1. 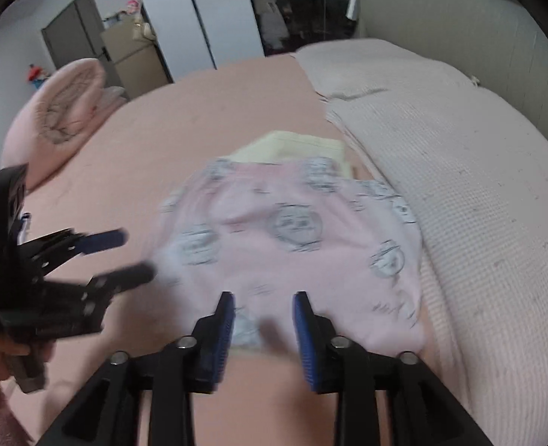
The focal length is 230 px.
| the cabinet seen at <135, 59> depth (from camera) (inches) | 52 |
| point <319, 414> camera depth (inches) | 5 |
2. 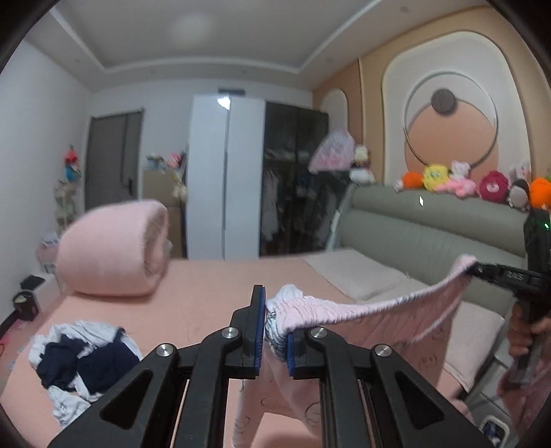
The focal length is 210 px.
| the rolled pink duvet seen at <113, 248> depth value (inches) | 27 |
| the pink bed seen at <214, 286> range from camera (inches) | 40 |
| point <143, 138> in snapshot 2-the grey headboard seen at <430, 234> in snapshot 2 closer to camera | grey headboard seen at <430, 234> in snapshot 2 |
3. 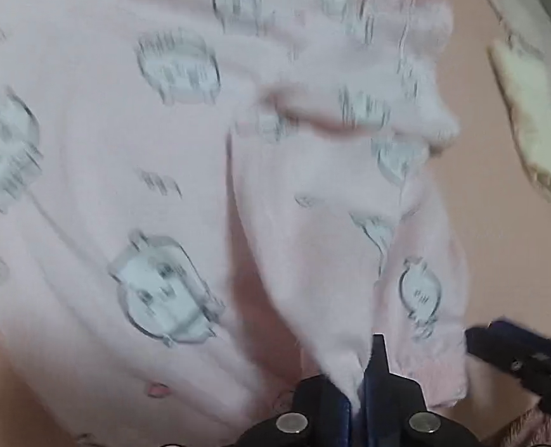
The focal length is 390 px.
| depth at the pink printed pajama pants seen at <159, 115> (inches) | 6 |
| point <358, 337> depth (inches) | 5 |
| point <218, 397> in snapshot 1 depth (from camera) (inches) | 6 |
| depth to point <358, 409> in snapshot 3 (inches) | 4 |
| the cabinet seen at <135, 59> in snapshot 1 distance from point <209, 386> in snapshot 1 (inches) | 87 |
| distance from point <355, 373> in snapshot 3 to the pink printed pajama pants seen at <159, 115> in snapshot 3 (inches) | 5 |
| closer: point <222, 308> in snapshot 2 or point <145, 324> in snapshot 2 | point <145, 324> in snapshot 2 |
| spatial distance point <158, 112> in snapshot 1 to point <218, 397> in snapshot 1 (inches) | 31 |
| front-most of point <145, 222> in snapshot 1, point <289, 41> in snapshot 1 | point <145, 222> in snapshot 1 |
